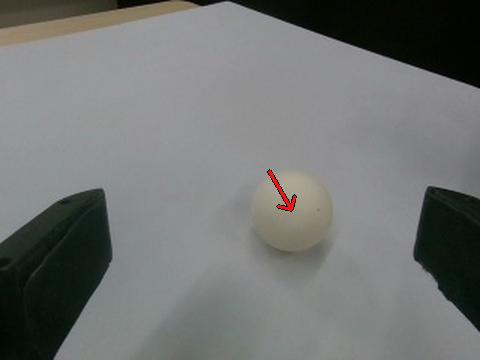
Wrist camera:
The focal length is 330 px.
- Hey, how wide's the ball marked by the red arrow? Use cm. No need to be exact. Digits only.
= 4
